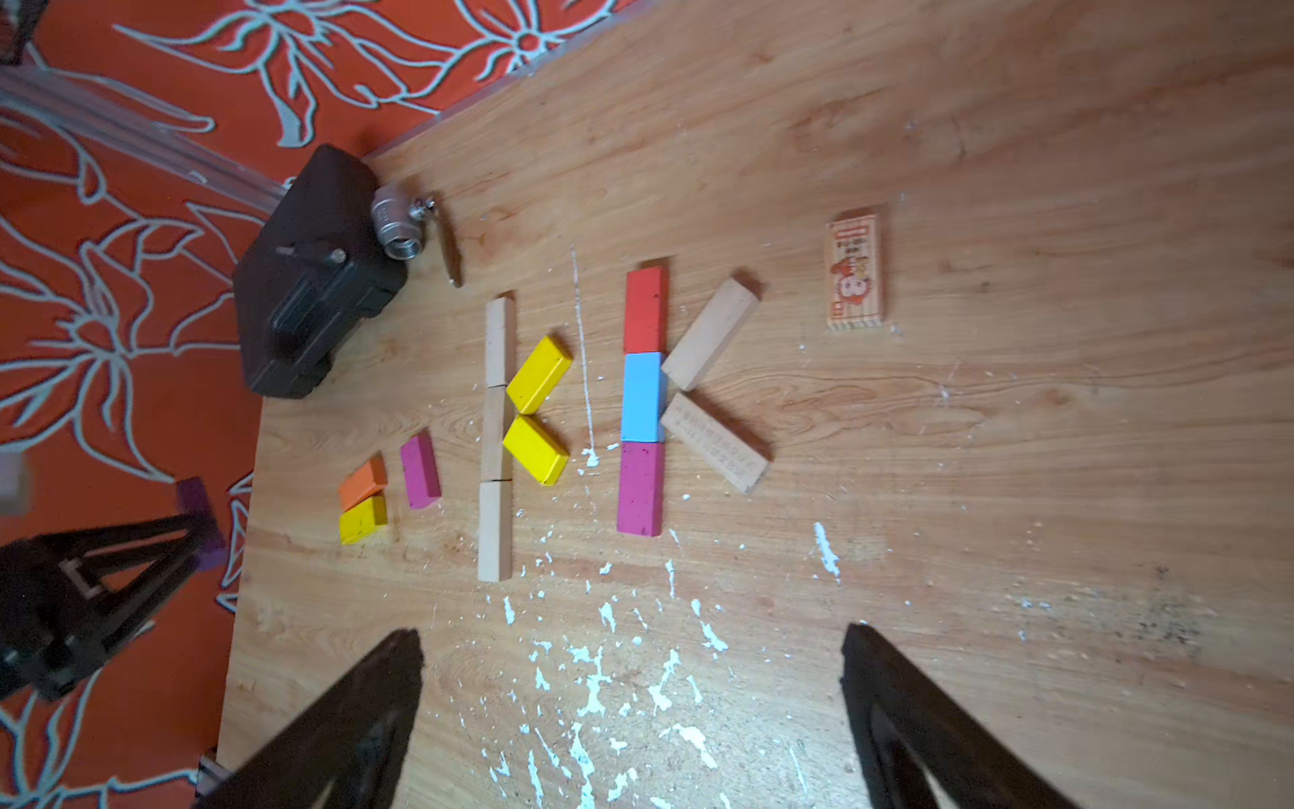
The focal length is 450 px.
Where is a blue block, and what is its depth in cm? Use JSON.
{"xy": [644, 380], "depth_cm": 32.9}
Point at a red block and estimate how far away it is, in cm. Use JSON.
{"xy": [649, 282], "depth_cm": 33.9}
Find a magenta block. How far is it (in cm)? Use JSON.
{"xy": [640, 456], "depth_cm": 32.2}
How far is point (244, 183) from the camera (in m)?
0.67
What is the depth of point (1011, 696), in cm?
22.0
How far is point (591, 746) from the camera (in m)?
0.32
